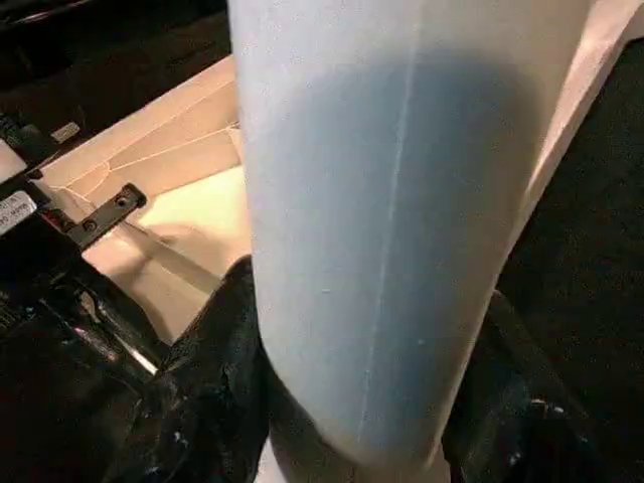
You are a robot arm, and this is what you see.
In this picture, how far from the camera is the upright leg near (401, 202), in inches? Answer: The camera is separated from the upright leg near (401, 202) by 1.9 in.
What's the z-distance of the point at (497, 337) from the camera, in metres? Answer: Along the camera's viewing axis, the point at (497, 337) is 0.071 m out.
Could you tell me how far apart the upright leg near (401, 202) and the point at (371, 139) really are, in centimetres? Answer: The straight-line distance between the upright leg near (401, 202) and the point at (371, 139) is 0.9 cm.
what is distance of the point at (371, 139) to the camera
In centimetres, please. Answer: In this image, the depth of the point at (371, 139) is roughly 4.5 cm.
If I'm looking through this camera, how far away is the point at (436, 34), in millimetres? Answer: The distance from the camera to the point at (436, 34) is 40 mm.
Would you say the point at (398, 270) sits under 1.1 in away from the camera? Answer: No
